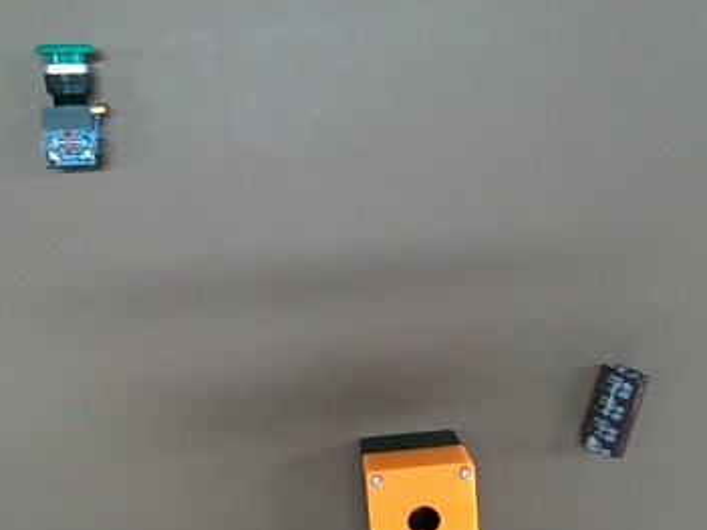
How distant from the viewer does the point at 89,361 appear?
54.9 cm

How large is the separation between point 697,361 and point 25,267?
0.490 m

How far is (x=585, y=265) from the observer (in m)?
0.565

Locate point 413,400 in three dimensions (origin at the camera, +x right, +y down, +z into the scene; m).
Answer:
(0.043, 0.099, 0.572)

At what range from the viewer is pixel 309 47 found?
52.7 centimetres

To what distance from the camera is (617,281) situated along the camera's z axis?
569 mm

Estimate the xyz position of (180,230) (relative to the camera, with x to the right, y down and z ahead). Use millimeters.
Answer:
(-121, -24, 539)

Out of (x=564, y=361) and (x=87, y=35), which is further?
(x=564, y=361)

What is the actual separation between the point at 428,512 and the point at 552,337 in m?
0.154

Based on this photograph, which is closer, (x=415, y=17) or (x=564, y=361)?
(x=415, y=17)

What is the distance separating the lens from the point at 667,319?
0.576m

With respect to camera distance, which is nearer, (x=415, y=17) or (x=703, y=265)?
(x=415, y=17)

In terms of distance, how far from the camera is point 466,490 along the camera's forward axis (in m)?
0.520

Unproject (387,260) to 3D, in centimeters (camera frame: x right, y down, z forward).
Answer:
(2.3, -0.2, 55.4)

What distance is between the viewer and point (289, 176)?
1.769 ft

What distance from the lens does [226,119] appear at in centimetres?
53.0

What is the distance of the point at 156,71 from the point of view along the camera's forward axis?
0.521 meters

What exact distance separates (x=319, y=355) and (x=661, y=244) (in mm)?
254

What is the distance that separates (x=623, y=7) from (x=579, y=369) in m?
0.251

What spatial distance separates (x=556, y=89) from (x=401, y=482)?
284 mm

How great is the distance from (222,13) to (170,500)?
351mm
